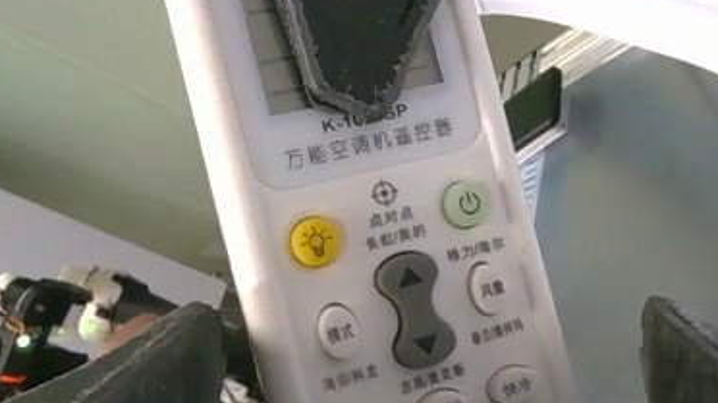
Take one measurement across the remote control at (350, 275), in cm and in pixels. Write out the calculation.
Real span ≈ 4.7 cm
Opposite edges: (242, 303), (532, 229)
Span in the image = √((532 − 242)² + (303 − 229)²) = 299 px
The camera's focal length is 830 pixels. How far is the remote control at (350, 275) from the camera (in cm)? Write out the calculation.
Distance from the camera = focal length × real span ÷ span in the image = 830 × 4.7 ÷ 299 = 13.0 cm
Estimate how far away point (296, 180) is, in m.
0.126
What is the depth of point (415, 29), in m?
0.126
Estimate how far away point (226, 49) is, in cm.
12.5
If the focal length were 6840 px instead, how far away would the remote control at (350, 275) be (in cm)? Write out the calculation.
Distance from the camera = focal length × real span ÷ span in the image = 6840 × 4.7 ÷ 299 = 107.5 cm
